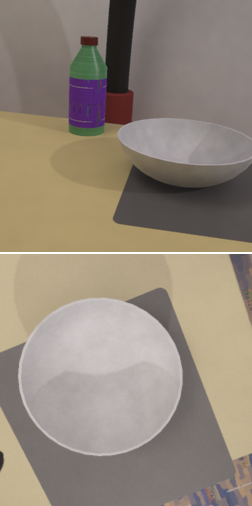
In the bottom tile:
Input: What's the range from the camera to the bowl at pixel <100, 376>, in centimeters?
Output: 41.7
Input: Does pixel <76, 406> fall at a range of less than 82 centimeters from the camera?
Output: Yep.
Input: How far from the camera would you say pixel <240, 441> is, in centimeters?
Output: 44.3
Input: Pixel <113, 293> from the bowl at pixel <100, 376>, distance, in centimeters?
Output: 11.0
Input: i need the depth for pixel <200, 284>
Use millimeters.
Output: 383
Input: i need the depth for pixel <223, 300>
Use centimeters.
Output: 38.8
